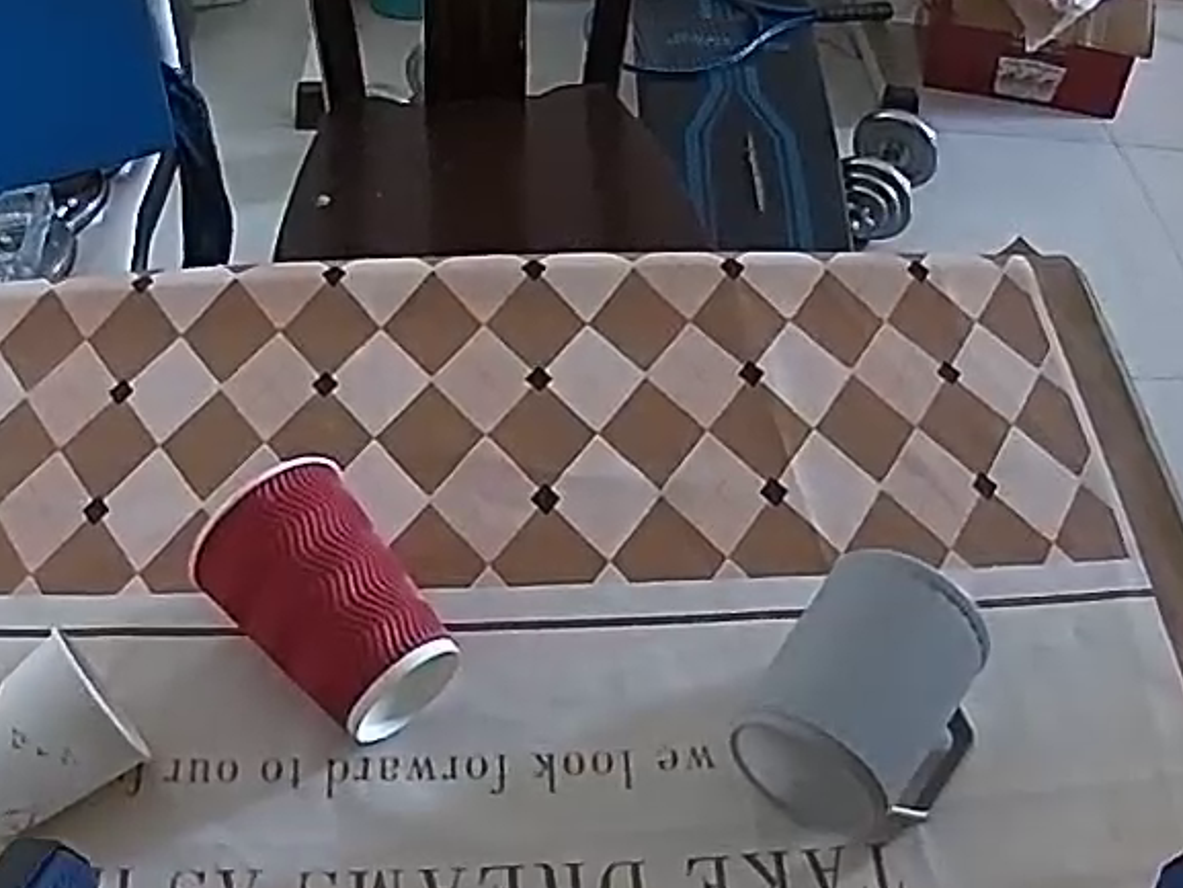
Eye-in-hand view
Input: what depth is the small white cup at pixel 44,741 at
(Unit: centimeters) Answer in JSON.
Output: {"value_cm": 49.8}
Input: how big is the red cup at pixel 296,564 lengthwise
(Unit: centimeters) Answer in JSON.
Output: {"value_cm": 13.3}
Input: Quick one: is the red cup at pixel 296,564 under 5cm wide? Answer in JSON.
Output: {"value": false}
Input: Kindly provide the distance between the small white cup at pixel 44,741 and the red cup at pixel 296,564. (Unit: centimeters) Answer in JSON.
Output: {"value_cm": 13.8}
